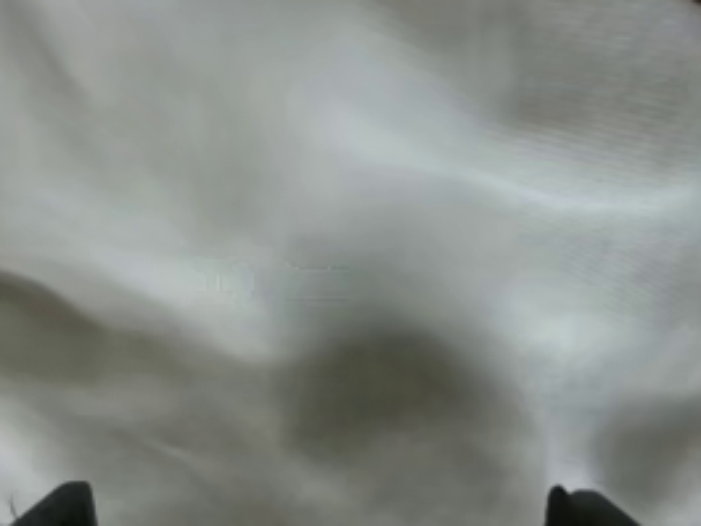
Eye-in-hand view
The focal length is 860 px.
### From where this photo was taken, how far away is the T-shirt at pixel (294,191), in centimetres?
It's roughly 9.9 cm from the lens.

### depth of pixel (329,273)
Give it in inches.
Approximately 4.2 in.

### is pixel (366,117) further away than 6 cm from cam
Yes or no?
yes

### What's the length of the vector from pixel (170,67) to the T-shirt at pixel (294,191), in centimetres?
Just about 2.0 cm.

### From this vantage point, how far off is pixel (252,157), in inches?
Somewhere near 3.8 in.

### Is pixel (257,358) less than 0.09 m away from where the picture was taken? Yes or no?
no

